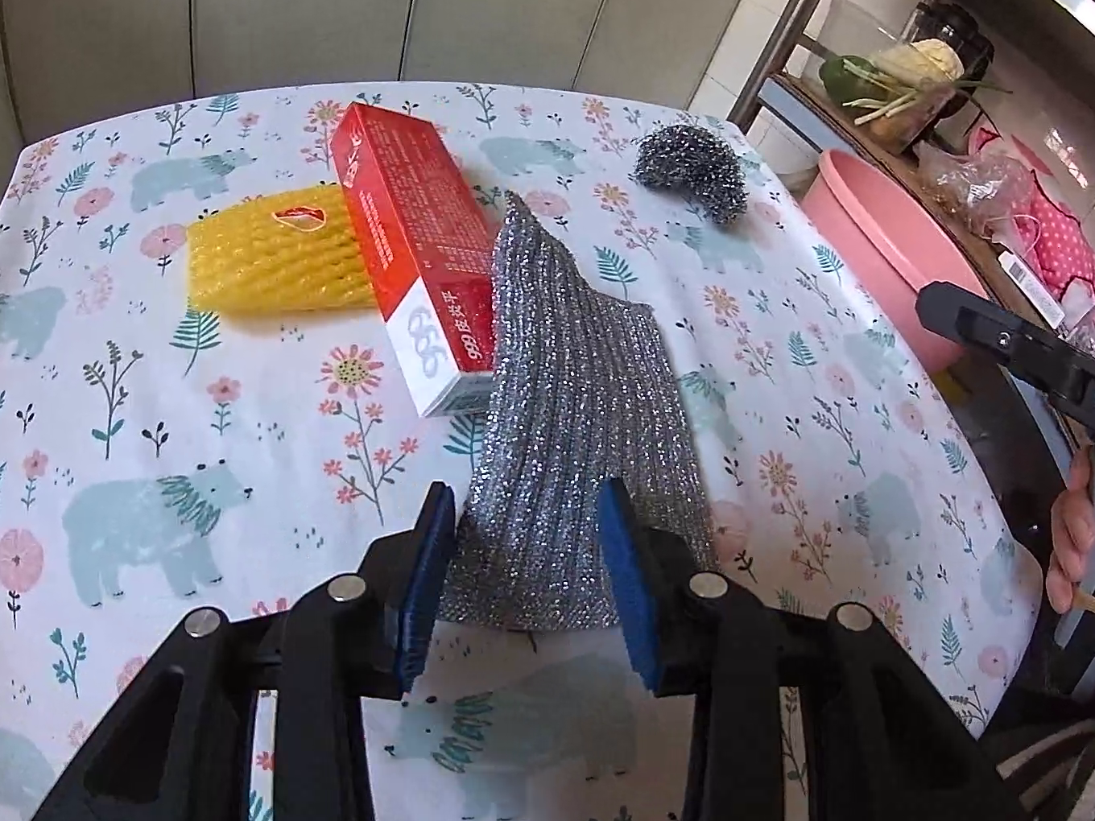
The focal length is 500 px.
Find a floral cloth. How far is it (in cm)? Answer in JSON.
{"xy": [132, 457], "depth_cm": 11.3}
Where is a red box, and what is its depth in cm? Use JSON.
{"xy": [423, 236], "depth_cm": 14.5}
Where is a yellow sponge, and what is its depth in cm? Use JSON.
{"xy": [284, 250], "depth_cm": 14.5}
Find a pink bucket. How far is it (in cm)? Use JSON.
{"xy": [888, 239], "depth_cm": 26.6}
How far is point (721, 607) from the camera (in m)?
0.070
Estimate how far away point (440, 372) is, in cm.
13.5
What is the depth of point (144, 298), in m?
0.143
